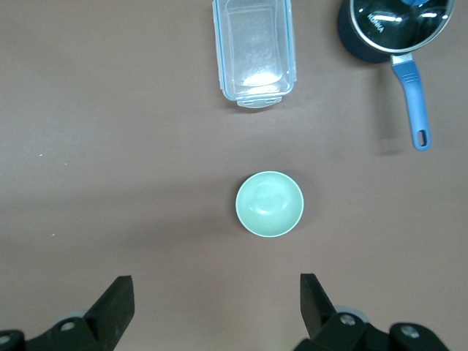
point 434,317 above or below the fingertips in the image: Below.
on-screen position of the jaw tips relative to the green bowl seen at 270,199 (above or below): Below.
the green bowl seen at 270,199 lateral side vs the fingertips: Right.
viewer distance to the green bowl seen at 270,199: 60 centimetres.
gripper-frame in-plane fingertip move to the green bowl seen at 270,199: 9 centimetres right, then 4 centimetres down.
